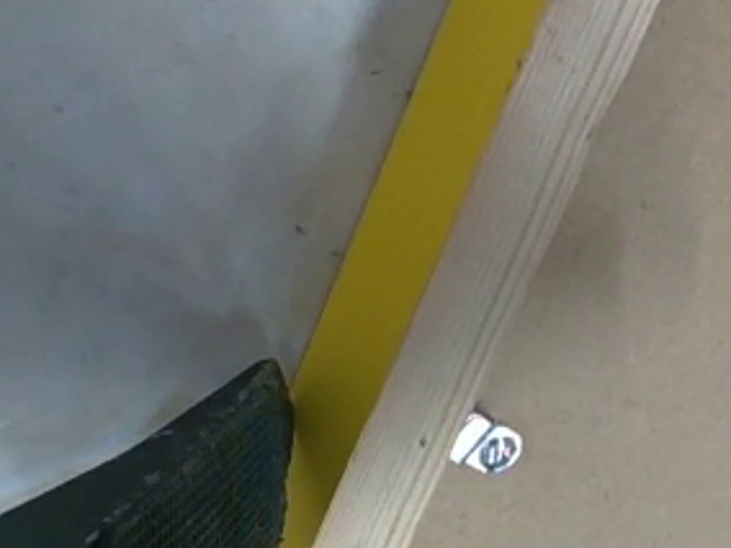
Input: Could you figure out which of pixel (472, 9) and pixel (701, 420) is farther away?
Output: As for pixel (472, 9) and pixel (701, 420), the farther away is pixel (701, 420).
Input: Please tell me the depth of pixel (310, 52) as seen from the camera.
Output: Pixel (310, 52) has a depth from the camera of 139 mm.
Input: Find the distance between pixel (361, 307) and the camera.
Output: The depth of pixel (361, 307) is 152 mm.
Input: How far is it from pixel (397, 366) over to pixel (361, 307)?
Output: The Euclidean distance from pixel (397, 366) to pixel (361, 307) measures 9 mm.
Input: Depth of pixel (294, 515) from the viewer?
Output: The distance between the lens and pixel (294, 515) is 161 mm.
